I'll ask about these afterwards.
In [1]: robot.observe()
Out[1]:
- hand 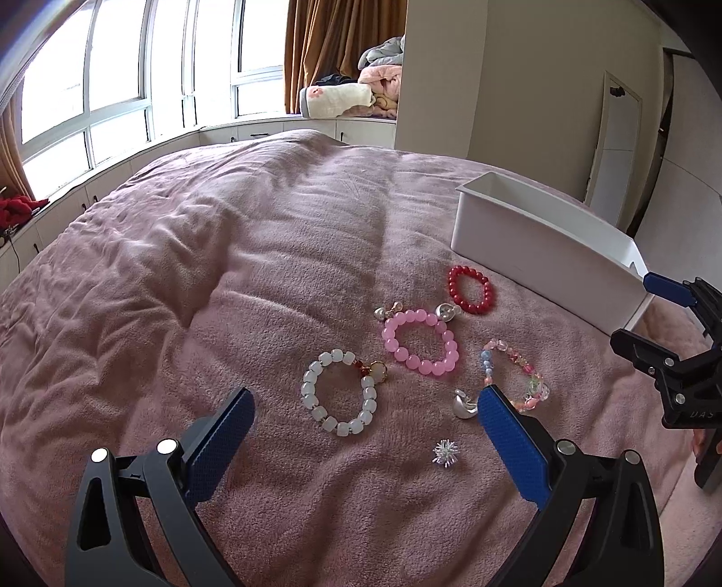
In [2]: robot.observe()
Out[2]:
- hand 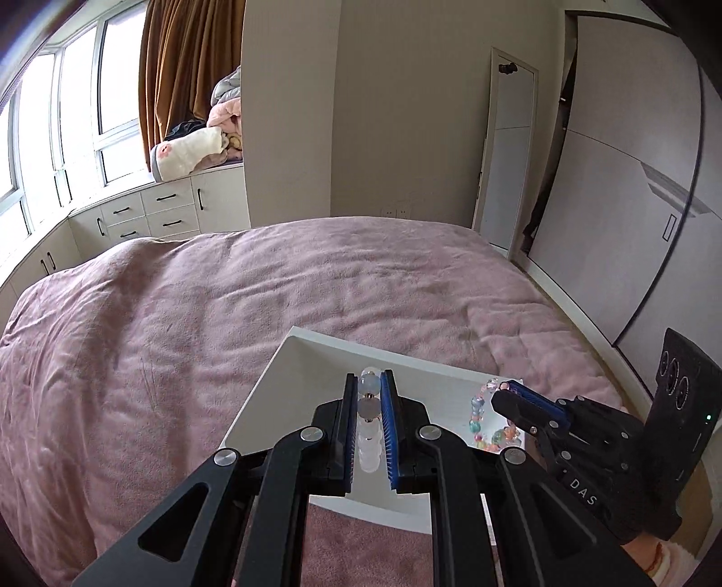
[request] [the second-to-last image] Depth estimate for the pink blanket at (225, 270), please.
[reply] 0.291 m
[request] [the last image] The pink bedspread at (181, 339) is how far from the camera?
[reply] 0.400 m
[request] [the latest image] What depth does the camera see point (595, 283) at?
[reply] 1.193 m
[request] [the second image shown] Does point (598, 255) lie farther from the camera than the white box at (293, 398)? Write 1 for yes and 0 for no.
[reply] 1
